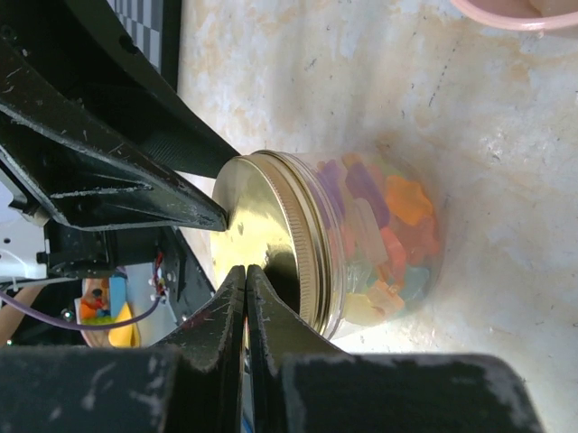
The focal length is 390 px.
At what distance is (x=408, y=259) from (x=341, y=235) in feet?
0.113

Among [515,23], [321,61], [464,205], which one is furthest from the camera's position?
[321,61]

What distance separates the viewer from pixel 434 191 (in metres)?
0.160

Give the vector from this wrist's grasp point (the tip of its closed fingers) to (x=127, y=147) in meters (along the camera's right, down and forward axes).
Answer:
(-0.049, -0.049, 0.003)

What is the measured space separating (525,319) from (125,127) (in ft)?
0.607

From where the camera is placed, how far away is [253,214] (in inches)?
5.81

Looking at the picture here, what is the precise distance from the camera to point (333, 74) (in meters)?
0.206

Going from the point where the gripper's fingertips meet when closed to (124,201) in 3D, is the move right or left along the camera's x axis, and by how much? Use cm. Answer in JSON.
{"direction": "left", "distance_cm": 6.2}

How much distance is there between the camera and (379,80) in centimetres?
17.9

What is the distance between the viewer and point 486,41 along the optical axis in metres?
0.137

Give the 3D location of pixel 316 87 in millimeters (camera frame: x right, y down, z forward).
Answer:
(15, -72, 218)

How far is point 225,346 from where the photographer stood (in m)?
0.075

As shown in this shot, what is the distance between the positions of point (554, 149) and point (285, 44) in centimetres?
16.6

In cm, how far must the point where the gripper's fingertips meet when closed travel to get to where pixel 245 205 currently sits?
2.6

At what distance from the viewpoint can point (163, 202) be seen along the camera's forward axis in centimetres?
16.6

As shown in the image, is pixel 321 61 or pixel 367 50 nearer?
pixel 367 50

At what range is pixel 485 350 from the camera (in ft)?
0.486

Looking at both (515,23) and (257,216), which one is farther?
(257,216)

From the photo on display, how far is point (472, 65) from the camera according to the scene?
0.142m

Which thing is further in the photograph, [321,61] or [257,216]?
[321,61]

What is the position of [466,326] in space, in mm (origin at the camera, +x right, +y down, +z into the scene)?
(68, 42, 154)

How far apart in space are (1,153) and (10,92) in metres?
0.041

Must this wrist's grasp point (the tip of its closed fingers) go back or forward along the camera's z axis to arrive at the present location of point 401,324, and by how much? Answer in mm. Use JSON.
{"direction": "forward", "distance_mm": 34}

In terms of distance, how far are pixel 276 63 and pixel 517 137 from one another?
6.37 inches

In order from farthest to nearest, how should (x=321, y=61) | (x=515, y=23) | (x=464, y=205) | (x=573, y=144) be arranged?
(x=321, y=61) → (x=464, y=205) → (x=573, y=144) → (x=515, y=23)

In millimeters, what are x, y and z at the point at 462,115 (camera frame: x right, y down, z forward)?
(63, -37, 147)

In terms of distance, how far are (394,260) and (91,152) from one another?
12.1 centimetres
